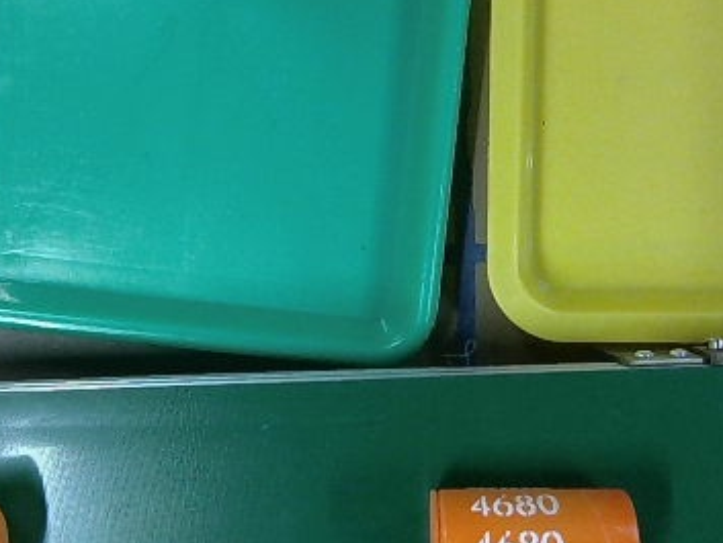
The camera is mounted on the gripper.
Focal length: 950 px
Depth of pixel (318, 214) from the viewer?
47.0 cm
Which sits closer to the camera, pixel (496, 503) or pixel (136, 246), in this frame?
pixel (496, 503)
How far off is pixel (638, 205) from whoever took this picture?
46.7 cm
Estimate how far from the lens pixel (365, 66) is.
46.7 cm
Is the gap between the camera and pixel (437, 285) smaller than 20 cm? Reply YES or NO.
NO
